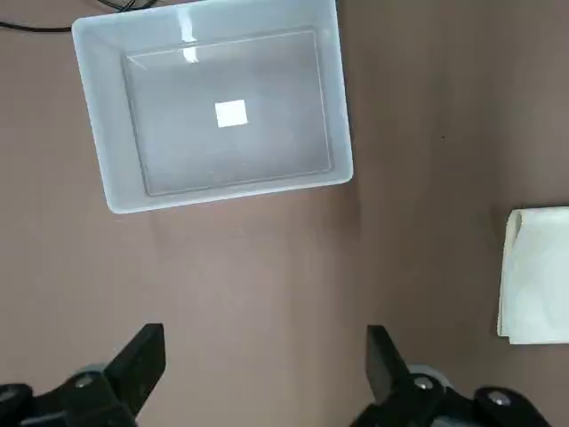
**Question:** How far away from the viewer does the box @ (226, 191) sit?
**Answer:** 48.1 centimetres.

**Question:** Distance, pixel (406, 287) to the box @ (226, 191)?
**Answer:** 32.8 centimetres.

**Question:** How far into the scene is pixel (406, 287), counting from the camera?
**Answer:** 56.2 centimetres.

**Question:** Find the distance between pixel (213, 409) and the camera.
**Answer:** 59.0 centimetres.

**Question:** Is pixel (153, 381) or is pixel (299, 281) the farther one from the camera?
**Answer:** Pixel (299, 281).

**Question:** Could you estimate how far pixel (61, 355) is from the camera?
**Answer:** 57.6 centimetres.

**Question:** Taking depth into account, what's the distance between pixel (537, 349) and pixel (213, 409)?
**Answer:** 55.9 centimetres.

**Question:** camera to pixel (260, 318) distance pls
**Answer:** 56.9 centimetres.

